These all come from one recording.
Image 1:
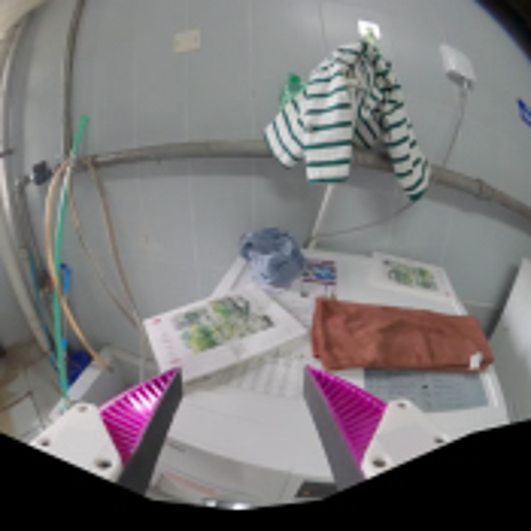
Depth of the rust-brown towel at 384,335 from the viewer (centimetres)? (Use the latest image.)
41.1
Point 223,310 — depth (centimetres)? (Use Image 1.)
46.9
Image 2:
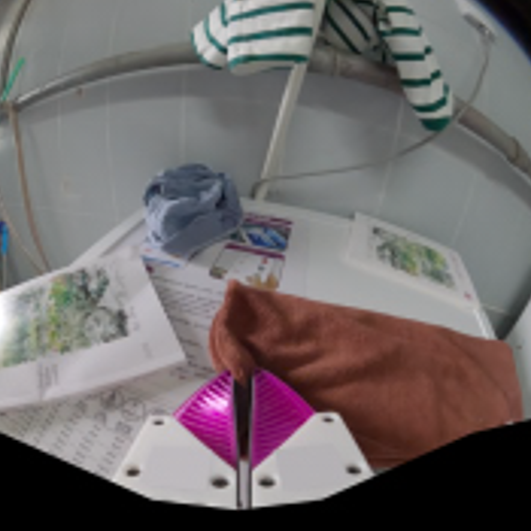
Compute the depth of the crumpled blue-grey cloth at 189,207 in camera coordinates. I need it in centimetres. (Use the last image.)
33.6
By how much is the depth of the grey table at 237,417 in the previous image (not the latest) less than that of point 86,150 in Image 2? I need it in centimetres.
22.1
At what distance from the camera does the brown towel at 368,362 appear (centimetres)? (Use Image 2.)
19.0
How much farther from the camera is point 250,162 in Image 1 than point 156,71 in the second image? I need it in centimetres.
31.6
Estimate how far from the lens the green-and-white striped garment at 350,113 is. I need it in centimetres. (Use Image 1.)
41.4
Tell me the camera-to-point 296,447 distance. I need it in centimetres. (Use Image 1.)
25.5
